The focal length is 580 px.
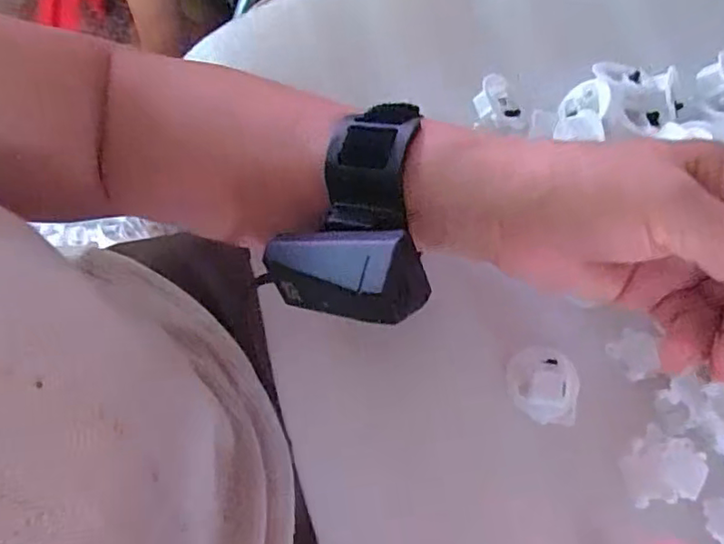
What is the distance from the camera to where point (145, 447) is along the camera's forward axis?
0.731 ft

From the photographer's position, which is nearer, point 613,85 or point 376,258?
point 376,258

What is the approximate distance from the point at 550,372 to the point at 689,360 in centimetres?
7.1

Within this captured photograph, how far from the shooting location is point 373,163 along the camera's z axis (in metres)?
0.237

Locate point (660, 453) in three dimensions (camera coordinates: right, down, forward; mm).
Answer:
(134, 82, 262)

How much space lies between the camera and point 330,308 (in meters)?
0.240

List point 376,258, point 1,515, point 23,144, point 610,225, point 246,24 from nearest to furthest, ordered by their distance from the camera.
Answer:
point 1,515 < point 610,225 < point 376,258 < point 23,144 < point 246,24

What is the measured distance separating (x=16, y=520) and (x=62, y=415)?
32 millimetres

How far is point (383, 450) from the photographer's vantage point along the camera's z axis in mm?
324

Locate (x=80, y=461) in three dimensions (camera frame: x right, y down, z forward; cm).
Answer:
(-9.2, 6.2, 19.1)

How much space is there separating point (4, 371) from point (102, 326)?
47 millimetres

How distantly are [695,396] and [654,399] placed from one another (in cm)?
1.7

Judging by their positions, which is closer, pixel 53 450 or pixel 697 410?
pixel 53 450

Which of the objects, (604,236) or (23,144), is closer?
(604,236)

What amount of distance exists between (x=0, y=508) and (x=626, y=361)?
0.257 m

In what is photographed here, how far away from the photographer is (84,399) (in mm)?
197

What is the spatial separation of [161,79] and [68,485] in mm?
193

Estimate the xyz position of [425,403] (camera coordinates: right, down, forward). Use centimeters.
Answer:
(3.6, 7.4, 32.6)

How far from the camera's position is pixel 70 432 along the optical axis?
0.189 m

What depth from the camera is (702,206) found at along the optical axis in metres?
0.189

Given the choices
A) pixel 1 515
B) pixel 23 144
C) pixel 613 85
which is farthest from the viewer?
pixel 613 85

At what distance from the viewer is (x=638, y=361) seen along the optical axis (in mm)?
275

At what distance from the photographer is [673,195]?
192mm
